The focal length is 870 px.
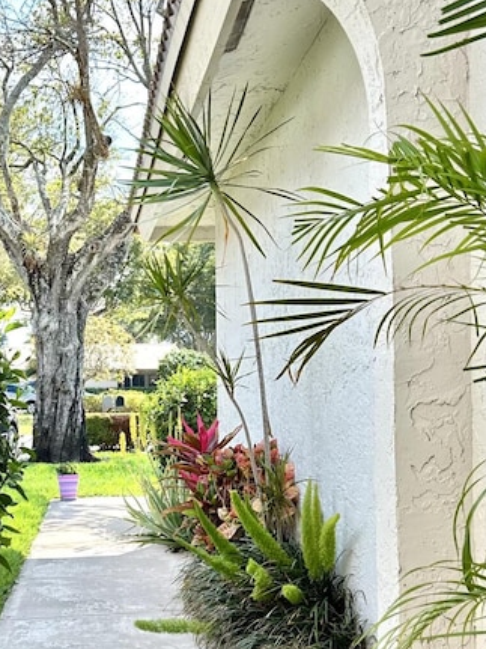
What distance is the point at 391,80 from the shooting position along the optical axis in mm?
3055

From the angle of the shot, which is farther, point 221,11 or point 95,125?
point 95,125

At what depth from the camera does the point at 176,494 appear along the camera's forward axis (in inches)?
297

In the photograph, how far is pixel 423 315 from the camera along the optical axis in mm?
3024

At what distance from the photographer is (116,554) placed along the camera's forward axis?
7.37m

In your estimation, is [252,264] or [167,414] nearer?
[252,264]

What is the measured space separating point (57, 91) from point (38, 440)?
256 inches

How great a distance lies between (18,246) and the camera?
1439 cm

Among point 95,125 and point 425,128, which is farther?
point 95,125

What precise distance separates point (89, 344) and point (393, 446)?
72.2 ft

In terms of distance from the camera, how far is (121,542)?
311 inches

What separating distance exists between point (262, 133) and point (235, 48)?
1613 millimetres

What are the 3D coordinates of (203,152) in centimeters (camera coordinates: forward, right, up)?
(435, -20, 84)

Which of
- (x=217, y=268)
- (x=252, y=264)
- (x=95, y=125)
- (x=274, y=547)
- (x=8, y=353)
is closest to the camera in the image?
(x=8, y=353)

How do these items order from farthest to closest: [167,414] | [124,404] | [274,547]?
1. [124,404]
2. [167,414]
3. [274,547]

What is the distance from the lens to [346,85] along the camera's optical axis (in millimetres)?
4555

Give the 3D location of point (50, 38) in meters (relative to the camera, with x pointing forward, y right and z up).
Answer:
(13.89, -3.07, 4.53)

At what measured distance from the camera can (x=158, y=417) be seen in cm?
1169

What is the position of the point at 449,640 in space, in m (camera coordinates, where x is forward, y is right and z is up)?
(2.92, 0.68, -1.05)

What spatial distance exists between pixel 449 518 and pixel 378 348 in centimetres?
63

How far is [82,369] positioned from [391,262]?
13.7 m

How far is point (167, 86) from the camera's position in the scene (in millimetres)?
6196

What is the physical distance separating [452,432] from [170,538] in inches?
188
